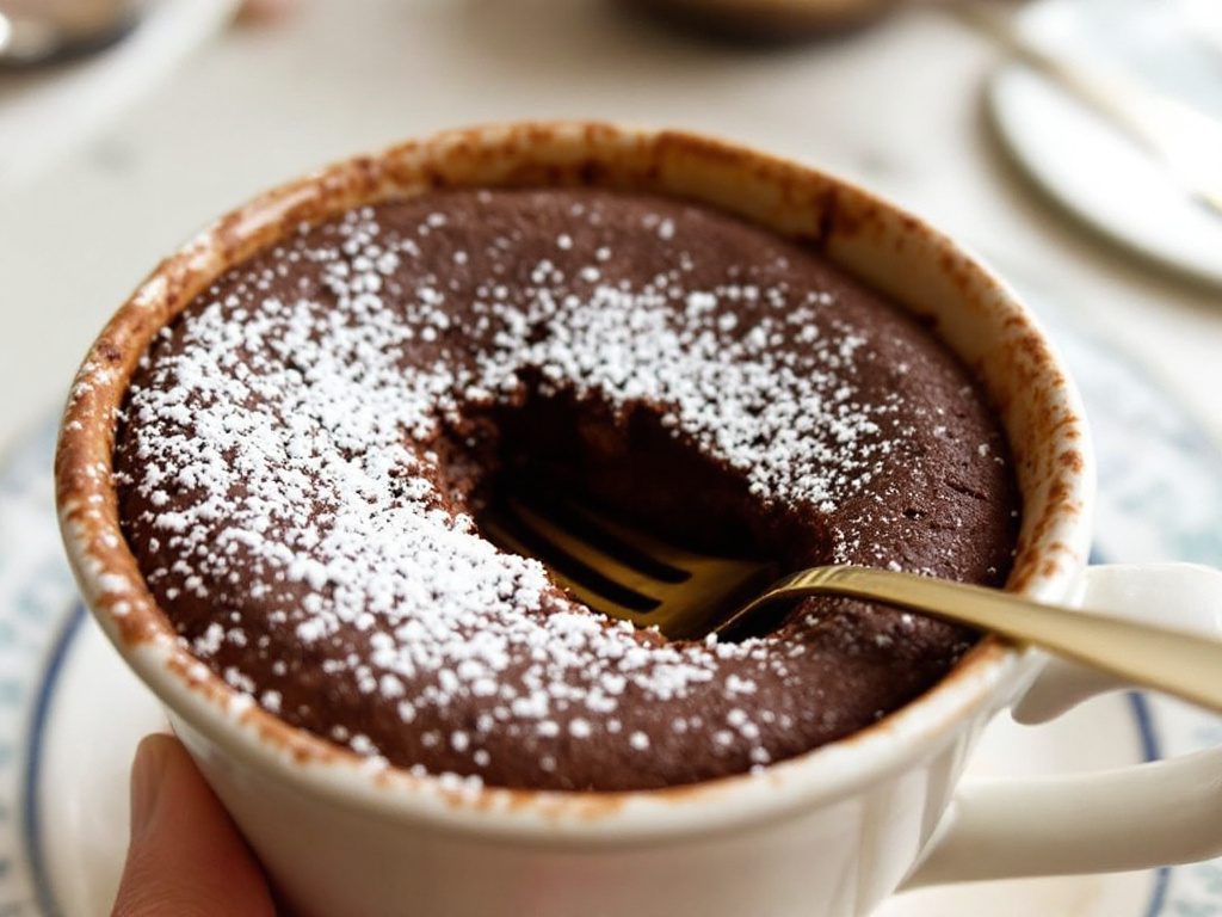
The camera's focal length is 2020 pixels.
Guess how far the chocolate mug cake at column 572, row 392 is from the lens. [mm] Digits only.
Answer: 199
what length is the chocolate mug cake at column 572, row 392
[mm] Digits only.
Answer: 84
